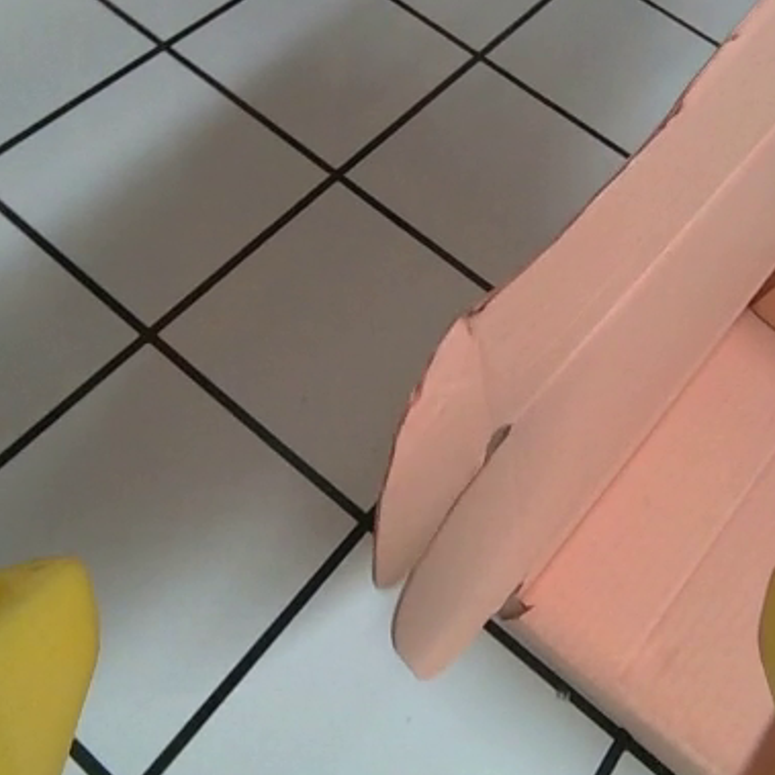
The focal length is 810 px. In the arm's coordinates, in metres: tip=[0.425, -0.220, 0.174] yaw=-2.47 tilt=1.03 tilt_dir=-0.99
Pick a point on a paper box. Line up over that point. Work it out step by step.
Paper box: pixel (692, 471)
Going straight down, the gripper lands at: (339, 729)
Error right in the picture ≈ 0.120 m
Error up in the picture ≈ 0.083 m
Picture right, in the arm's axes = (cos(yaw), sin(yaw)) = (cos(-2.47), sin(-2.47)) = (-0.783, -0.622)
Picture up, in the arm's axes = (-sin(yaw), cos(yaw)) = (0.622, -0.783)
Move = error right * picture right + error up * picture up = 0.120 * (-0.783, -0.622) + 0.083 * (0.622, -0.783) = (-0.042, -0.140) m
New position = tip + move = (0.425, -0.220) + (-0.042, -0.140) = (0.383, -0.360) m
Distance to move = sqrt((-0.042)^2 + (-0.140)^2) = 0.146 m
Lined up before moving (within 0.02 m)? 0.146 >= 0.02, so no
